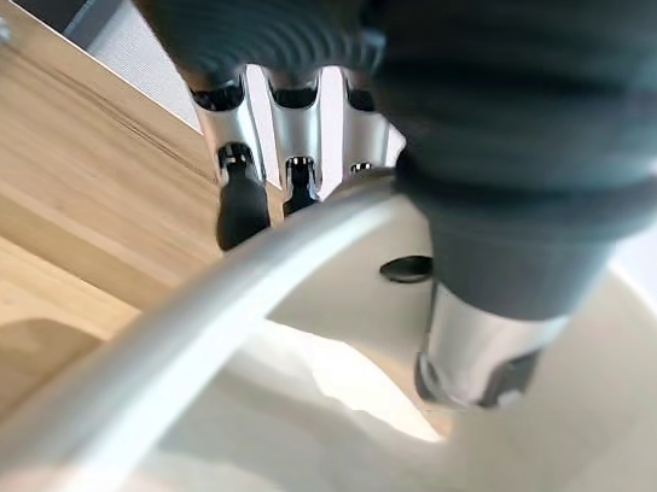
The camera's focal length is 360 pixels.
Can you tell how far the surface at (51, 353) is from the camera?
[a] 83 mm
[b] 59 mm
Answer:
[a] 83 mm
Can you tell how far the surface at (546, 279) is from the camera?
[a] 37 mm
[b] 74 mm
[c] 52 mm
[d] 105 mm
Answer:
[c] 52 mm
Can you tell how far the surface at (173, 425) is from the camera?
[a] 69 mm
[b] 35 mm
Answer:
[a] 69 mm
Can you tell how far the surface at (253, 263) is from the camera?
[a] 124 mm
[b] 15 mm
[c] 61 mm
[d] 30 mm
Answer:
[c] 61 mm
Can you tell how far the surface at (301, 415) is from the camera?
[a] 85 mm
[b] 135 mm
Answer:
[a] 85 mm
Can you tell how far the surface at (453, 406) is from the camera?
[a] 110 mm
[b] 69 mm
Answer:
[b] 69 mm
